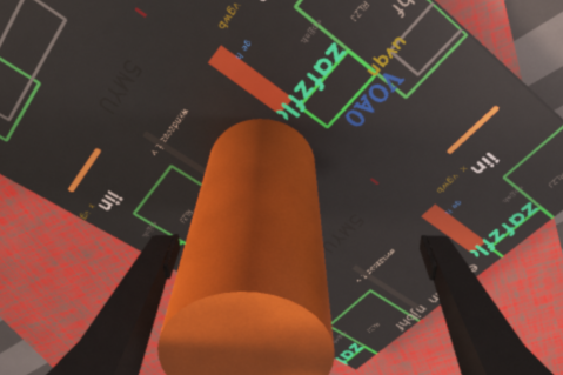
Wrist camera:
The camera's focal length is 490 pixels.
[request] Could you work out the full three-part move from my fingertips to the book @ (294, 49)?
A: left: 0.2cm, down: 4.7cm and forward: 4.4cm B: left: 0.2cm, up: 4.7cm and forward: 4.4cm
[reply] B
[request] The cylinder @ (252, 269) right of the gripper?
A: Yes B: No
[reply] B
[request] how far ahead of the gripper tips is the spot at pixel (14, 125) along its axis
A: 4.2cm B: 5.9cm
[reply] A
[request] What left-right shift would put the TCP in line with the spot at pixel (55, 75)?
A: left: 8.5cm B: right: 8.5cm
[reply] A
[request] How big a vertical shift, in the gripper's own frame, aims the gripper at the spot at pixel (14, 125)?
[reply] up: 1.9cm
